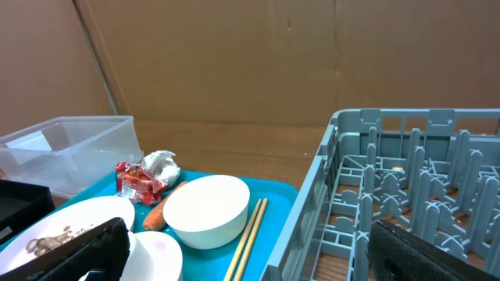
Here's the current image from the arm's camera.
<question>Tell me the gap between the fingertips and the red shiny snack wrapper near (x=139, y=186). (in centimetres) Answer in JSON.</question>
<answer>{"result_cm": 41.3}</answer>
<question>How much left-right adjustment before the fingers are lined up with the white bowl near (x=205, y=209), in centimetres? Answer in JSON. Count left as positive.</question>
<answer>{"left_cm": 5.8}</answer>
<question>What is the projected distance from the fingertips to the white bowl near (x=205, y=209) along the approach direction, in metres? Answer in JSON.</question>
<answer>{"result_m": 0.202}</answer>
